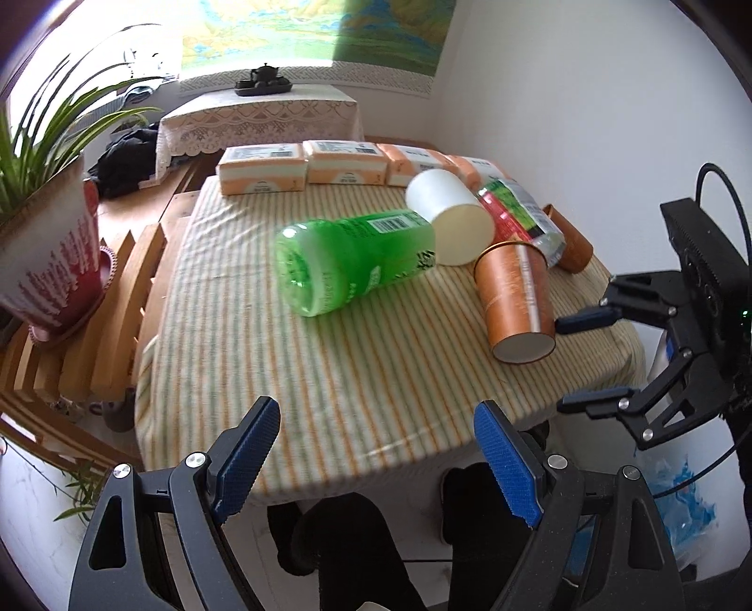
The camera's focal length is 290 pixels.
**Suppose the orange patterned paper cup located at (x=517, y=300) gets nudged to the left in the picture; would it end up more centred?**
yes

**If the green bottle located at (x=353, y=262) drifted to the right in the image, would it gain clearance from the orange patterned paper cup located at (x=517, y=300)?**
no

